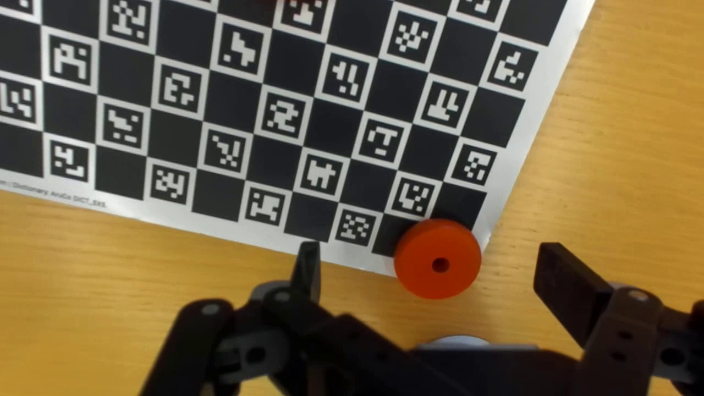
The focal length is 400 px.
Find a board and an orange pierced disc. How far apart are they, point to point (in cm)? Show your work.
Board: pixel (270, 124), depth ≈ 16.0 cm
Orange pierced disc: pixel (438, 253), depth ≈ 17.1 cm
Gap in the image plane ≈ 8.7 cm
Depth gap = 17.1 - 16.0 = 1.1 cm
Distance = √(gap in the image plane² + depth gap²) = √(8.7² + 1.1²) = 8.8 cm
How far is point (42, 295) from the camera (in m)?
0.191
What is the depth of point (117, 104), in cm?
15.6
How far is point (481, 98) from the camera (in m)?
0.157
